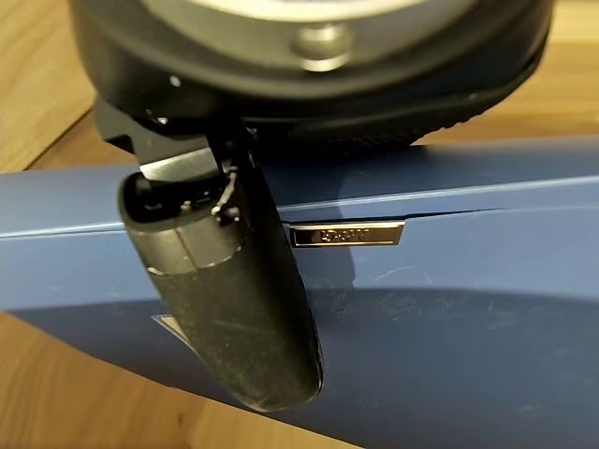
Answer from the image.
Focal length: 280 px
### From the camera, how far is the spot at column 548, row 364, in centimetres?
Roughly 11.5 cm.

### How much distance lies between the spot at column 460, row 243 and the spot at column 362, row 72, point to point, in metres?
Roughly 0.057 m.

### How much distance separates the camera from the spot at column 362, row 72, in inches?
Roughly 1.8 in.

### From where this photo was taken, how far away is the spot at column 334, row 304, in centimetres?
Roughly 9.9 cm.

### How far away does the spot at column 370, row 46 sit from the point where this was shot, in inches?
Roughly 1.7 in.

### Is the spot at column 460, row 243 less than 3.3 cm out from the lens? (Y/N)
N.

